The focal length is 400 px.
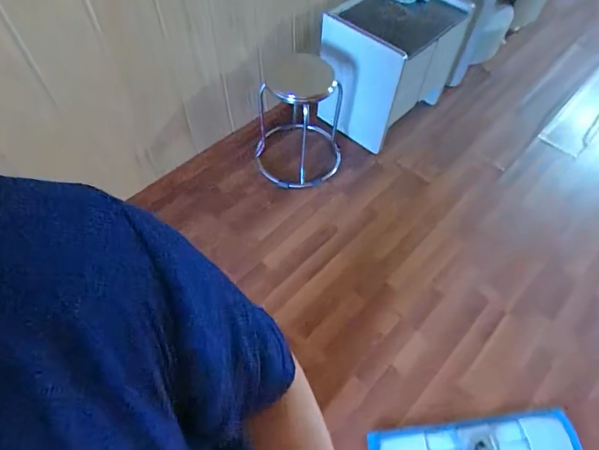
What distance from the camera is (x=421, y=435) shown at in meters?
1.152

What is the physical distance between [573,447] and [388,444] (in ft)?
1.690

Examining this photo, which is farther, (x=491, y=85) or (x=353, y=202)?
(x=491, y=85)

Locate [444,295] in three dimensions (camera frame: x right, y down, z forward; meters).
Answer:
(0.519, 0.253, 1.425)

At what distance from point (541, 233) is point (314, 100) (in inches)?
40.97

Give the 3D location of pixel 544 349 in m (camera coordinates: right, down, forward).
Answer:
(0.804, 0.408, 1.307)

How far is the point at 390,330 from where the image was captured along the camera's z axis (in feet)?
4.330

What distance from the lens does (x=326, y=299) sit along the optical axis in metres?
1.413

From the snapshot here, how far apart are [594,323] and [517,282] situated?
0.260 metres

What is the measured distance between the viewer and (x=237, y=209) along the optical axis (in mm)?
1730

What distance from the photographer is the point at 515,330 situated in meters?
1.357

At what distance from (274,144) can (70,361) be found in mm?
1643

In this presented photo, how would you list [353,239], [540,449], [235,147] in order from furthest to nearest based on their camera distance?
[235,147], [353,239], [540,449]

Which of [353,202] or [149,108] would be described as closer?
[149,108]

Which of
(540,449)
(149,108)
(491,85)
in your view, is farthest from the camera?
(491,85)

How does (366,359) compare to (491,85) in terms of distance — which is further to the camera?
(491,85)

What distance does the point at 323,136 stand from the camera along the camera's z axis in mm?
1780

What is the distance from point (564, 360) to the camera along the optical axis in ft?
4.198

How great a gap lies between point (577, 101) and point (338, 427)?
190.9 centimetres

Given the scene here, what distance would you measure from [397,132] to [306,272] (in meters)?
0.806

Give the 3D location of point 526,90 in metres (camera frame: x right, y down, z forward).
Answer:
(1.115, -0.659, 1.970)

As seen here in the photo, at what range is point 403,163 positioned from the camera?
178.7 cm

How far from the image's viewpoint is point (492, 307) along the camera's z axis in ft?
4.620
